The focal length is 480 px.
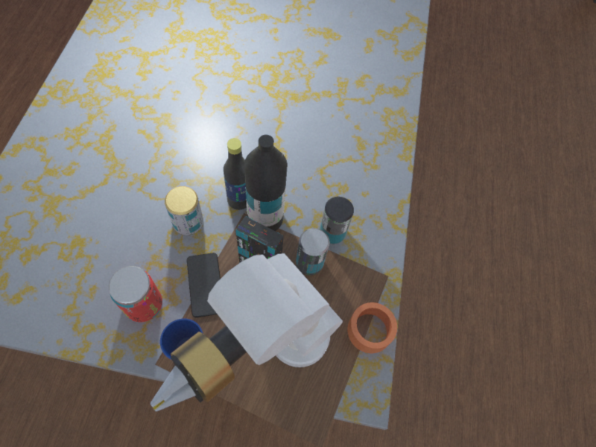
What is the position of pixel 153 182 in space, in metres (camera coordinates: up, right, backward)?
(0.104, -0.366, -1.206)

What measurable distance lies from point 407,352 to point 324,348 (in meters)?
1.060

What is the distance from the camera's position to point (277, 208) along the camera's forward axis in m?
1.066

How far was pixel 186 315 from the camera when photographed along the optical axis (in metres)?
1.056

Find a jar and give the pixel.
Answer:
(135,293)

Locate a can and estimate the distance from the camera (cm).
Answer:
(184, 210), 105.1 cm

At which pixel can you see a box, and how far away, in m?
(257, 240), 0.950 m

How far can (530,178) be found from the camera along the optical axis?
2397 mm

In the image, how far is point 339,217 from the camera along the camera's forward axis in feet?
3.461

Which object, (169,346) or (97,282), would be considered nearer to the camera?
(169,346)

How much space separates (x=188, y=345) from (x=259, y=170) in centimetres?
39.8

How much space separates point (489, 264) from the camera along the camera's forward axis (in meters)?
2.162

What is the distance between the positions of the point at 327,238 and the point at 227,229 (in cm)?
26.8

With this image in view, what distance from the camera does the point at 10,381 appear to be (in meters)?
1.809

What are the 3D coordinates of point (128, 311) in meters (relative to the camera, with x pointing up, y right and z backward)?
(-0.179, -0.344, -0.970)

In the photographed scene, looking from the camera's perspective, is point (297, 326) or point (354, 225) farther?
point (354, 225)

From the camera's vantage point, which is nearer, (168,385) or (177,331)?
(168,385)

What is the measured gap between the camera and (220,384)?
65.2 cm

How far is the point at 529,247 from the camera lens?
2.216 meters

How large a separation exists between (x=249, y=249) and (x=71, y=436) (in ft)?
4.116
